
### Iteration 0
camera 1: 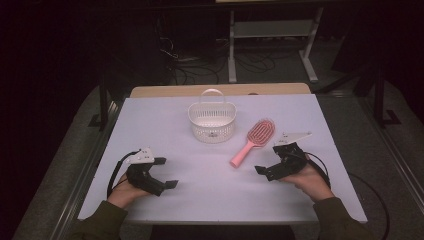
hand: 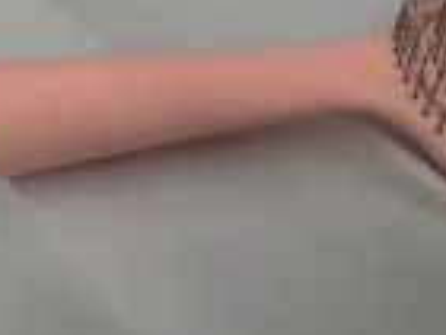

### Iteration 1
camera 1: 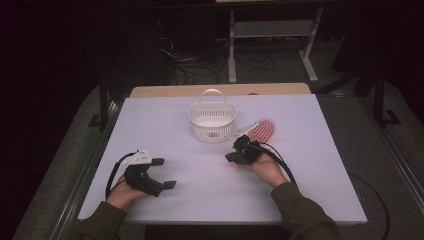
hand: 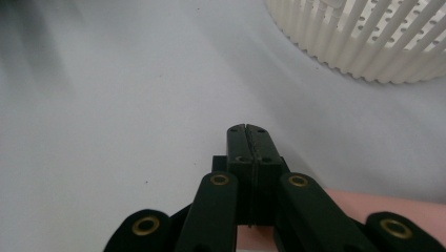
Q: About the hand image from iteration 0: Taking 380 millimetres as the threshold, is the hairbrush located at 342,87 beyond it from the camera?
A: No
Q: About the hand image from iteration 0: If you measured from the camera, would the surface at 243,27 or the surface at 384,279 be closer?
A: Pretty sure it's the surface at 384,279.
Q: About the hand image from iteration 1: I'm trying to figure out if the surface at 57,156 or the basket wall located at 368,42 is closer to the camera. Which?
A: The basket wall located at 368,42 is closer.
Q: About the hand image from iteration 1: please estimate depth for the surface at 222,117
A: I'd say 138 millimetres.
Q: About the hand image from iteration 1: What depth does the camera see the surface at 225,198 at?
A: About 63 millimetres from the camera.
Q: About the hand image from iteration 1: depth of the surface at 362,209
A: Roughly 88 millimetres from the viewpoint.
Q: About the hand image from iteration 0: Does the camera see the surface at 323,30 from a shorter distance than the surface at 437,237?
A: No
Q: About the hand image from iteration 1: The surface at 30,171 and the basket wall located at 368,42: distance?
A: That's roughly 205 millimetres.
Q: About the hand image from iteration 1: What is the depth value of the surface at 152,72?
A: I'd say 159 millimetres.
